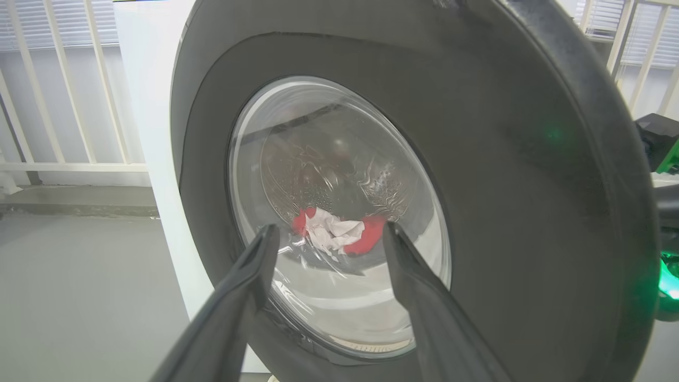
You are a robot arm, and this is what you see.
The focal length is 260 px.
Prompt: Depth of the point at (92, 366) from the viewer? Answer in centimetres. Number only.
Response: 55.4

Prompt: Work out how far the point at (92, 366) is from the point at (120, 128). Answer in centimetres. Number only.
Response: 88.8

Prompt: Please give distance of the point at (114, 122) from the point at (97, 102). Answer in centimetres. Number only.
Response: 9.9

